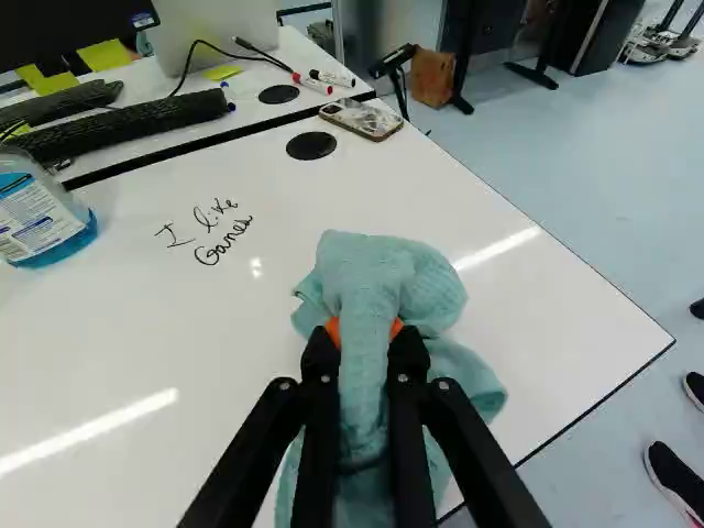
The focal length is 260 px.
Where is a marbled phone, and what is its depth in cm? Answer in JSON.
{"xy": [361, 119], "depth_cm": 48.7}
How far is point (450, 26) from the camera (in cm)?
197.0
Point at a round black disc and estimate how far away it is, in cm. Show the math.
Pixel: (310, 146)
Edge pixels: (286, 145), (336, 145)
Size in the image = 336 - 286 = 50 px
Physical size ≈ 8.8 cm
Distance = focal length × physical size / size in the image = 260 × 8.8 / 50 = 45.8 cm
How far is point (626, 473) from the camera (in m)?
0.778
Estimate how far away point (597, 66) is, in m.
2.315
